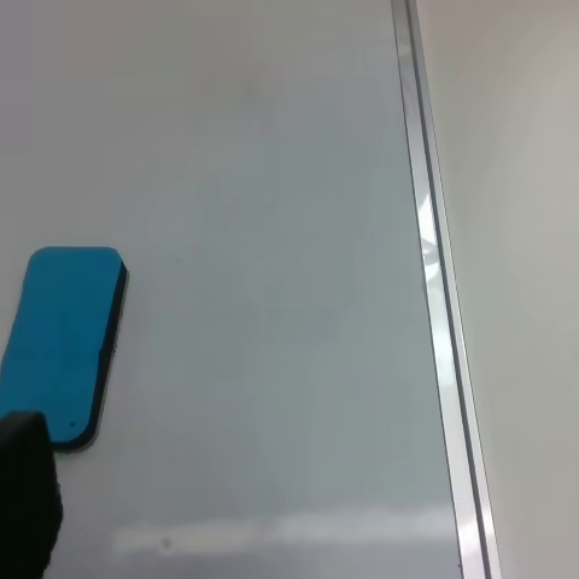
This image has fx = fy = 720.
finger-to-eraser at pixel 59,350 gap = 28.7 centimeters
